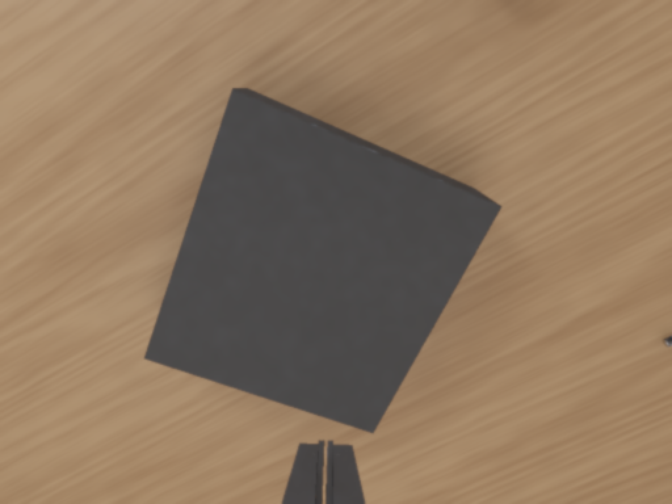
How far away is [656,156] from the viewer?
0.26 metres

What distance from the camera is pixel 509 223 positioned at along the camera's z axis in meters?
0.27

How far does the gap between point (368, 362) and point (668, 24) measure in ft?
0.79

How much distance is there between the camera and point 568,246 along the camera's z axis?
27.7 centimetres

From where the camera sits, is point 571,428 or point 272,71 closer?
point 272,71

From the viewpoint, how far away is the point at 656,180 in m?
0.26

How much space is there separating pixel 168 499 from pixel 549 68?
1.279 ft

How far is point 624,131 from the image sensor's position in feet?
0.83

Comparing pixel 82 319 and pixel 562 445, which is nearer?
pixel 82 319

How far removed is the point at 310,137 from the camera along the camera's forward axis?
206mm

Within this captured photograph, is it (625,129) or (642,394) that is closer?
(625,129)

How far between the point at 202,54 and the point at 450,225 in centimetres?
15.6

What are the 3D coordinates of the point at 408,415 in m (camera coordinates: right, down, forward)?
(0.052, 0.117, 0.319)

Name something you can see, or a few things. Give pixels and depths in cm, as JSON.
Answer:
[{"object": "box", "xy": [314, 264], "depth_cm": 22.9}]

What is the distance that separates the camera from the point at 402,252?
0.747 feet

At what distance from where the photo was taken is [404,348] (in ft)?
0.81

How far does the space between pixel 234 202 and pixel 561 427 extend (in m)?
0.28

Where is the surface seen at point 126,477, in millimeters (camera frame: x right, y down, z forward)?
(-156, 168, 332)
